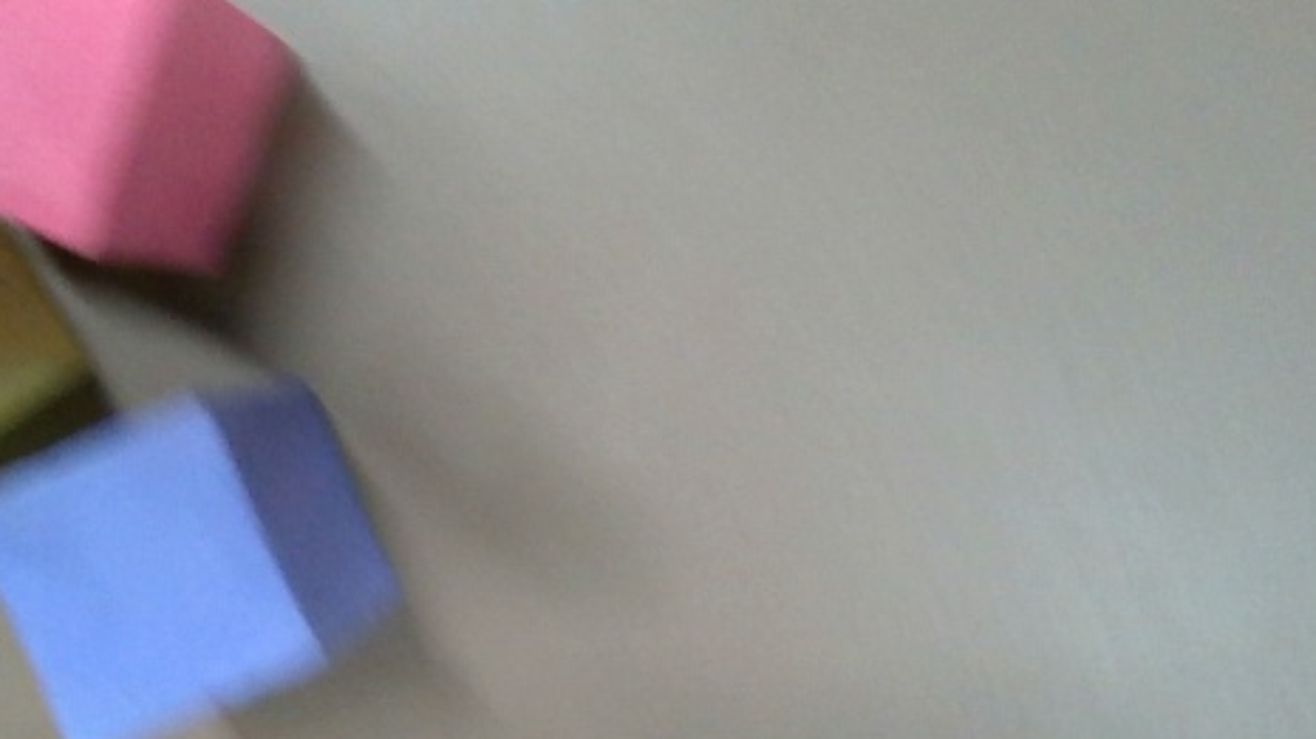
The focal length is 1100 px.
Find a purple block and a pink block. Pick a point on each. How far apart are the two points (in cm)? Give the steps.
Purple block: pixel (185, 562), depth ≈ 22.5 cm
Pink block: pixel (35, 66), depth ≈ 21.3 cm
Difference across the image ≈ 10.1 cm
Depth difference = 22.5 - 21.3 = 1.2 cm
Distance = sqrt(difference across the image^2 + depth difference^2) = sqrt(10.1^2 + 1.2^2) = 10.2 cm
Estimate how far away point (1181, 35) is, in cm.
24.9
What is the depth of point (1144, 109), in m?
0.252
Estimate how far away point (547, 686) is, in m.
0.282
